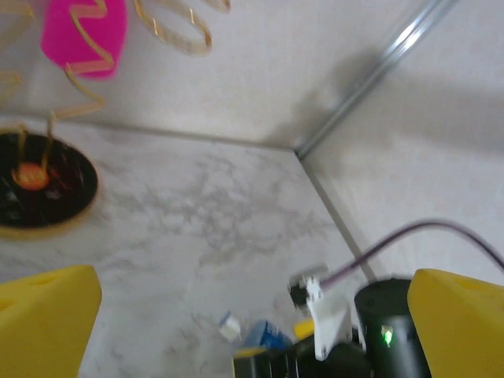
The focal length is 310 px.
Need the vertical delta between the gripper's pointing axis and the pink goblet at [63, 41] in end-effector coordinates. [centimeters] Up: 4.8cm.
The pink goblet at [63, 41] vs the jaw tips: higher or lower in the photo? Higher.
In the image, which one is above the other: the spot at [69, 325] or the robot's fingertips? The robot's fingertips.
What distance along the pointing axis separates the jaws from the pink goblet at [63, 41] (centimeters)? 28.6cm.
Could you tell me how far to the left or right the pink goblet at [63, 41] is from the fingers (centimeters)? Left: 20.5cm.
